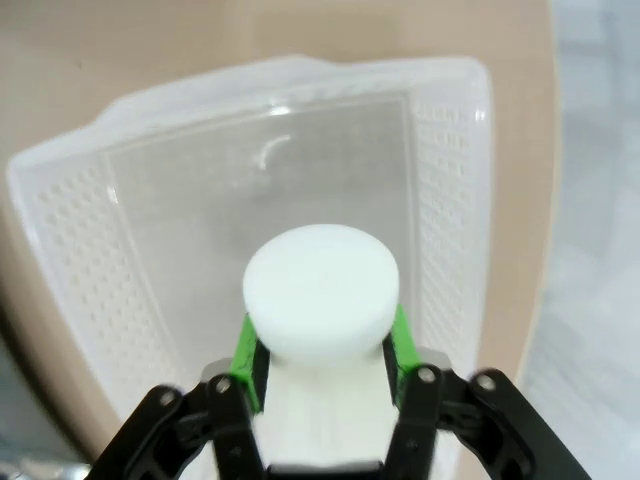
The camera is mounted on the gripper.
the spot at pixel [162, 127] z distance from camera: 188 millimeters
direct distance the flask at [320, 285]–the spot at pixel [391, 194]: 114 millimeters
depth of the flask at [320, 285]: 118 millimeters
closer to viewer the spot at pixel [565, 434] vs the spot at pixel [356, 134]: The spot at pixel [356, 134]
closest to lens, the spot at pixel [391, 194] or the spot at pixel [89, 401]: The spot at pixel [391, 194]
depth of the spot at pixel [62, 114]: 179 millimeters
